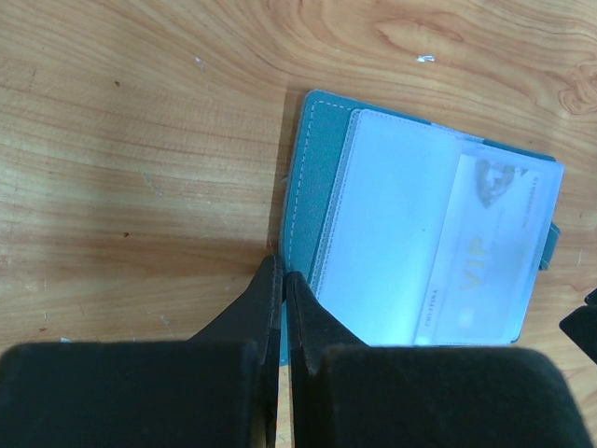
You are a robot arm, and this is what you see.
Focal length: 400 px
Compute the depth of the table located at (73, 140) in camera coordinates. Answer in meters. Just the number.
0.113
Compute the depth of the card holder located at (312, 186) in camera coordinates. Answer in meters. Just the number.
0.148
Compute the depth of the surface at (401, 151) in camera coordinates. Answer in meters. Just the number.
0.159
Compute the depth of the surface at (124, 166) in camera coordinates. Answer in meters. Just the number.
0.121
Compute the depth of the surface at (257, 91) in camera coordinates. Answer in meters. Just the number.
0.137
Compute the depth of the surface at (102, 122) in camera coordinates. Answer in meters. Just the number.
0.116
